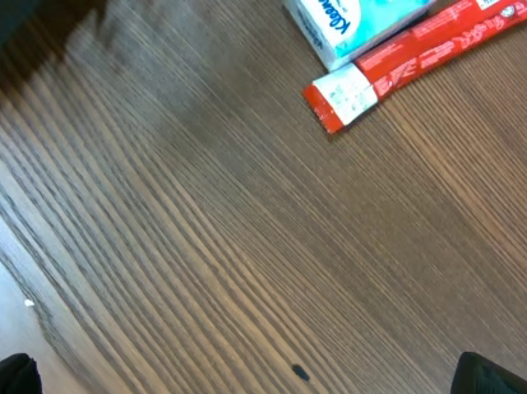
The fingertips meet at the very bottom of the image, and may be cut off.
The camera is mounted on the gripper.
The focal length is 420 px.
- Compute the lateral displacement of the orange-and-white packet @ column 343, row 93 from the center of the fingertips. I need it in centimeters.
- right 6 cm
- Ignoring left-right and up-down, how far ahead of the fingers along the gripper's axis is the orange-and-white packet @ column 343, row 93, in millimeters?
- ~181 mm
